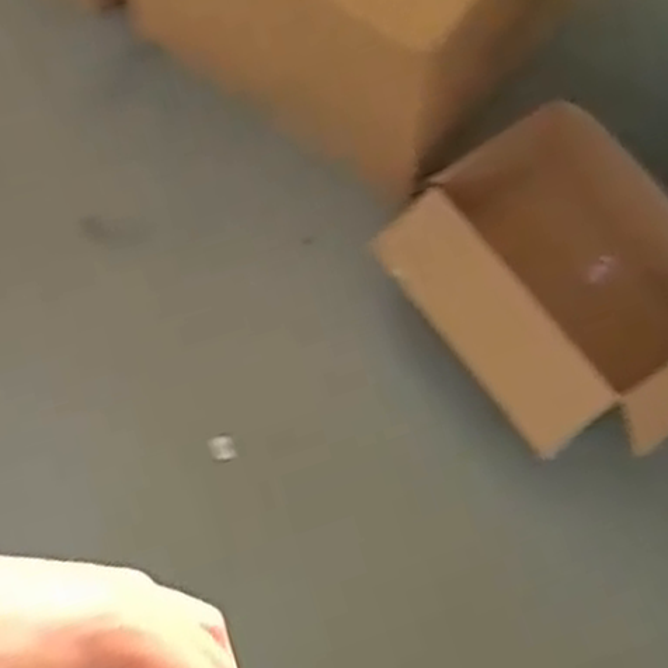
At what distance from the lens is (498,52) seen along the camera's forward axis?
1.44 metres

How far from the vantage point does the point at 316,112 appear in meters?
1.46

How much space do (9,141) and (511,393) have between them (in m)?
0.93

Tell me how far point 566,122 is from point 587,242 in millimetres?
174

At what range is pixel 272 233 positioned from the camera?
1.58m

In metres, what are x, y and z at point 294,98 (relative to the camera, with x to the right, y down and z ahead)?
(-0.055, -0.322, 1.463)

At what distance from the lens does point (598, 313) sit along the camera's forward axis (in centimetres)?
150.6

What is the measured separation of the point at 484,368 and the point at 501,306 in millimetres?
77

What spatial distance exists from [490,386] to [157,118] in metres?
0.68

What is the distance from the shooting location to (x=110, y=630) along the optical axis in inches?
13.85

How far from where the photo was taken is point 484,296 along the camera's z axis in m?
1.31

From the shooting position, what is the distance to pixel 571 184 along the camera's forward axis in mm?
1444

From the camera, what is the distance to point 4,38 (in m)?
1.72

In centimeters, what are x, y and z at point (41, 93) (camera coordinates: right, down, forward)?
(-46.3, -38.3, 171.3)

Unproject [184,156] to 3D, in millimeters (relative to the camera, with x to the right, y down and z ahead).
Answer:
(-223, -266, 1611)

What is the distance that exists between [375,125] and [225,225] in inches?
12.10

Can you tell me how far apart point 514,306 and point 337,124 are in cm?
36.4

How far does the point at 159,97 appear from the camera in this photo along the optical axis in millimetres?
1631
